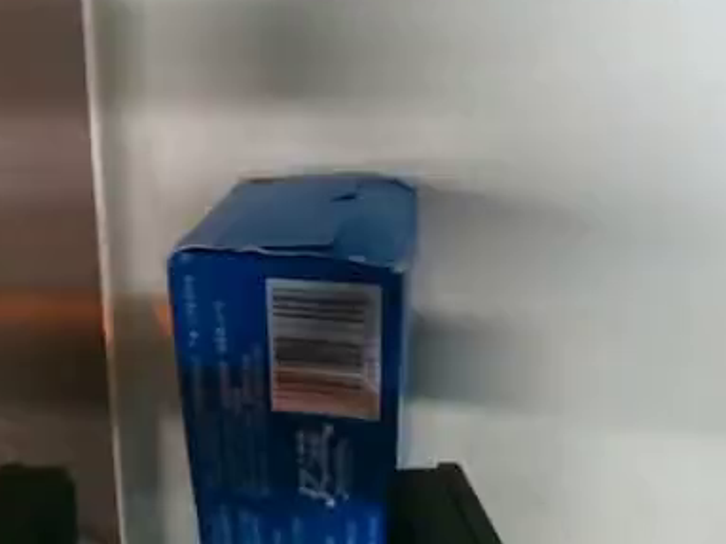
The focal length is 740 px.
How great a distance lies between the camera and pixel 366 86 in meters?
0.20

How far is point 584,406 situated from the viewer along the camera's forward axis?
0.23 meters

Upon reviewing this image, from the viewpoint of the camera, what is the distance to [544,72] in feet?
0.64

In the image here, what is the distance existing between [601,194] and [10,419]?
229 mm

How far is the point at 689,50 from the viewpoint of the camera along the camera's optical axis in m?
0.19

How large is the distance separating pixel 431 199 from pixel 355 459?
0.08 meters

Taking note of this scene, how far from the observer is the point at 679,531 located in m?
0.24

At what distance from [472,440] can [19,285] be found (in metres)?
0.17

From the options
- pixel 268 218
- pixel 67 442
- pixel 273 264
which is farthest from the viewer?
pixel 67 442

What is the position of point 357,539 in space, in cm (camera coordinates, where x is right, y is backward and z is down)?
(-0.2, -18.7, 6.7)

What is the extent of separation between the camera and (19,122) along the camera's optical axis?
0.741 ft

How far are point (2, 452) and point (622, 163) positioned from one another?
9.84 inches

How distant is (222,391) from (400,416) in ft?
0.14

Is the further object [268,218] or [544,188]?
[544,188]

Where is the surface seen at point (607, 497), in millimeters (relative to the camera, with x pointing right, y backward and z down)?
(76, -240, 70)

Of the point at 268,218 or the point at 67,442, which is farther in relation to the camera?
the point at 67,442

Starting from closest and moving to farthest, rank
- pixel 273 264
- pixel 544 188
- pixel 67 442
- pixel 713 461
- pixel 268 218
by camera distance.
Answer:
pixel 273 264, pixel 268 218, pixel 544 188, pixel 713 461, pixel 67 442

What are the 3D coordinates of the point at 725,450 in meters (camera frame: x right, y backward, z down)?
(0.105, -0.227, 0.052)

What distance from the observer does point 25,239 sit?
24.3cm

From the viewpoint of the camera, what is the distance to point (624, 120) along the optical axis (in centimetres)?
19.6

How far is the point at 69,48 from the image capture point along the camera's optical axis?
21.4cm

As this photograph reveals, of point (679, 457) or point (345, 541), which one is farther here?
point (679, 457)

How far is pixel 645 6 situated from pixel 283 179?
104 mm
